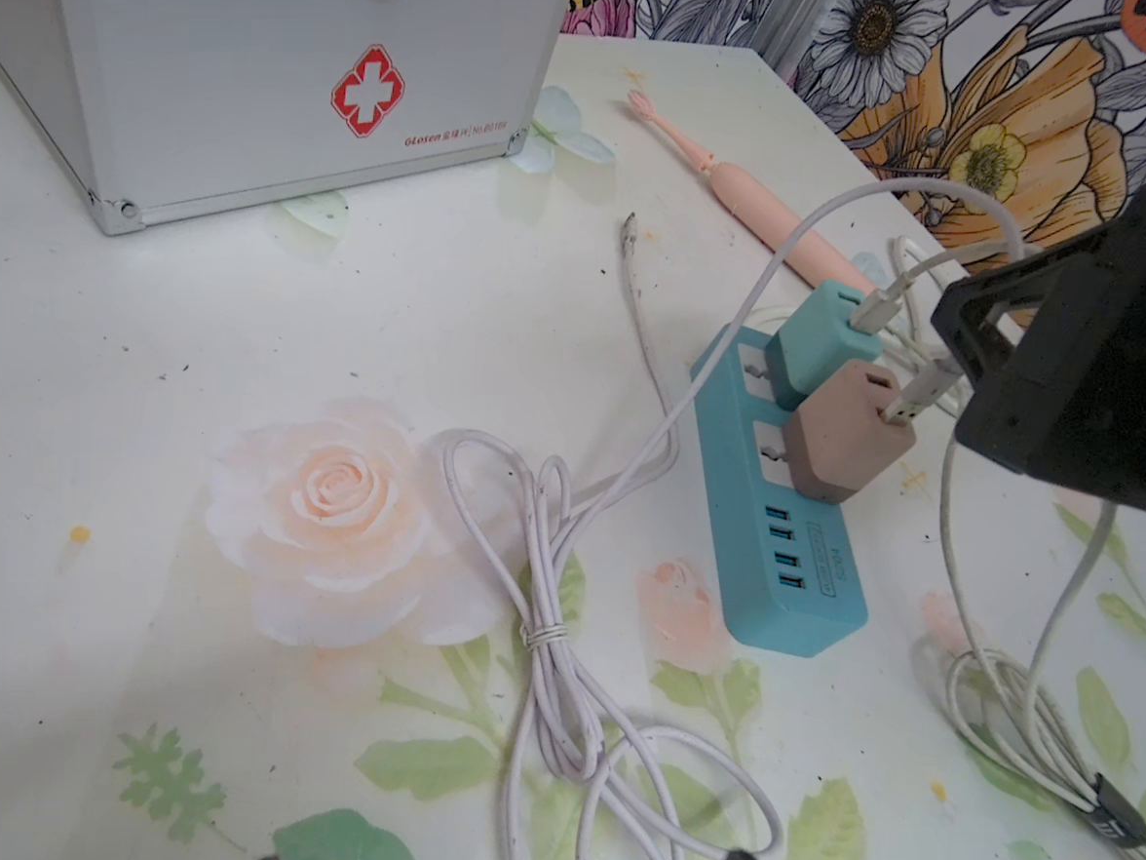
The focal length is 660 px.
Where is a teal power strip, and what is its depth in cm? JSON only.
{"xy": [795, 609], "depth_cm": 27.1}
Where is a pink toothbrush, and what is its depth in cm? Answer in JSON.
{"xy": [737, 187], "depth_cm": 46.3}
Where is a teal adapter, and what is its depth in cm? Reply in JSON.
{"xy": [815, 341], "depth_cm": 30.9}
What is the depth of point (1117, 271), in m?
0.15
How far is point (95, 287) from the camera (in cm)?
27.3
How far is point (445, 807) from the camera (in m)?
0.22
